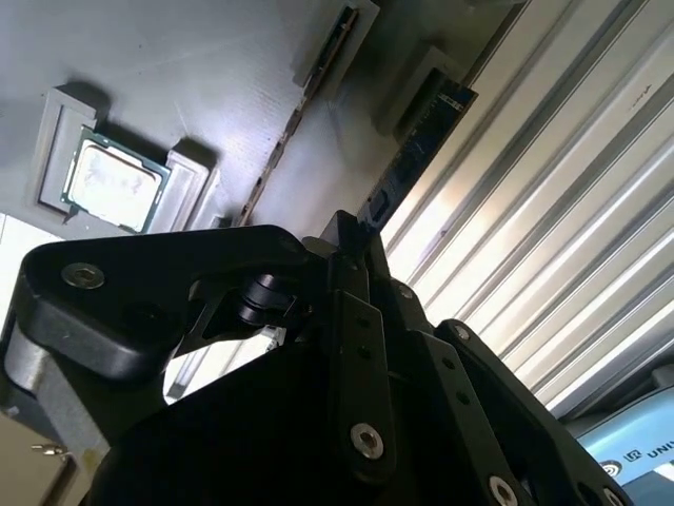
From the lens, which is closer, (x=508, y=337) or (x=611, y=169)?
(x=611, y=169)

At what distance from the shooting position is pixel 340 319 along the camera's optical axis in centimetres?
8.9

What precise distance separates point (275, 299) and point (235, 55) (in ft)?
0.345

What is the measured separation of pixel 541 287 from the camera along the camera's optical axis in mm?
226

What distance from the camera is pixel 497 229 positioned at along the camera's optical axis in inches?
8.22

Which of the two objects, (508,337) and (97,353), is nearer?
(97,353)

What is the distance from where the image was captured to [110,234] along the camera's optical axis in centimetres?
19.5

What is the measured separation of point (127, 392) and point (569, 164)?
7.86 inches

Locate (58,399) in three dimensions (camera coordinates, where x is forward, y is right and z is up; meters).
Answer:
(0.067, -0.045, -0.024)

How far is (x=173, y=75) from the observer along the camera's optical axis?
0.163 metres

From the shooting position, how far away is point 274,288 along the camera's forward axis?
0.349 feet

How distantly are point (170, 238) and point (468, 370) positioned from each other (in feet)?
0.253

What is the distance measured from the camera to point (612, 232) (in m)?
0.210

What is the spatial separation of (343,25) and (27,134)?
0.139 m

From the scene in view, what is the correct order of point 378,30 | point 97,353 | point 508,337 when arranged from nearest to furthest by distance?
point 97,353 → point 378,30 → point 508,337

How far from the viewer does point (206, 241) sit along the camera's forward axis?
0.318ft

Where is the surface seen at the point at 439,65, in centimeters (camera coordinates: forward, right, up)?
(14.3, 3.6, 6.4)

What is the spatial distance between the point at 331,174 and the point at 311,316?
9.5 centimetres

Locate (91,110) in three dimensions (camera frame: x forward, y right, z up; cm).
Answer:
(15.9, -9.5, 5.5)

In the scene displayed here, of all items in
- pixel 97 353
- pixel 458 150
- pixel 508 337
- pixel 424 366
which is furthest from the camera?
pixel 508 337

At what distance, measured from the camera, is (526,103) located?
0.179 m

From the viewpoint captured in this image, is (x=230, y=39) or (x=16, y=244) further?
(x=16, y=244)

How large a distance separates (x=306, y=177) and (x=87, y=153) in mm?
90
